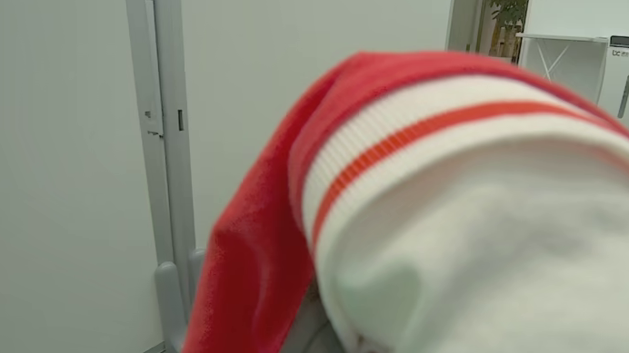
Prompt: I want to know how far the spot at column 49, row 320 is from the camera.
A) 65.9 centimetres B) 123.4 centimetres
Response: A) 65.9 centimetres

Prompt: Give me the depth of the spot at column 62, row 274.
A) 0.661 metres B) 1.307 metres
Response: A) 0.661 metres

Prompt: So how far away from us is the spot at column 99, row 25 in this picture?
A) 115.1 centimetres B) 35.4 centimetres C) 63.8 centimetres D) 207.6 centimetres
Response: C) 63.8 centimetres

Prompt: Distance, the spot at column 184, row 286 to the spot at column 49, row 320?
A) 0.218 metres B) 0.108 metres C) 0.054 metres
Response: A) 0.218 metres

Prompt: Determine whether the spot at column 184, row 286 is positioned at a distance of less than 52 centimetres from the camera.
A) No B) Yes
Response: A) No

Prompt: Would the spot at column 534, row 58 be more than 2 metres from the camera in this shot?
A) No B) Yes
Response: B) Yes

